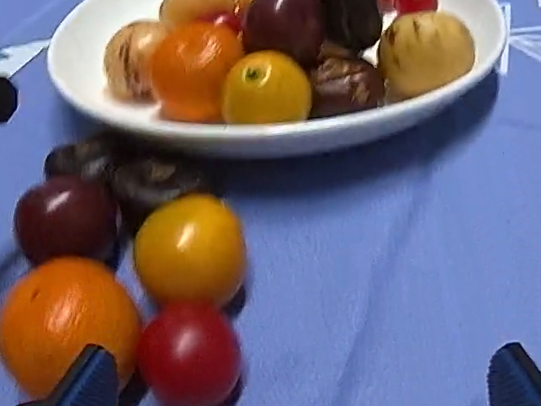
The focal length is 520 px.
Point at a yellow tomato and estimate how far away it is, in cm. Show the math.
Position in the image: (188, 249)
Edges: (133, 250), (245, 250)
Size in pixels = 245 - 133 = 112 px
Real size ~ 3.7 cm
Distance = focal length * real size / size in pixels = 520 * 3.7 / 112 = 17.2 cm
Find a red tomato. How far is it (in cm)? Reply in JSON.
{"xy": [188, 356], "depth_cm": 13.6}
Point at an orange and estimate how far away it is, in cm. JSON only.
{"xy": [66, 325], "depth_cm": 13.0}
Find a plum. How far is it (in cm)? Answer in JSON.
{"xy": [65, 220], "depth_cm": 17.0}
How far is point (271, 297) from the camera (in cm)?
17.7
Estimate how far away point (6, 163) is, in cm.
24.4
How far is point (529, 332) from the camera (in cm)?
15.8
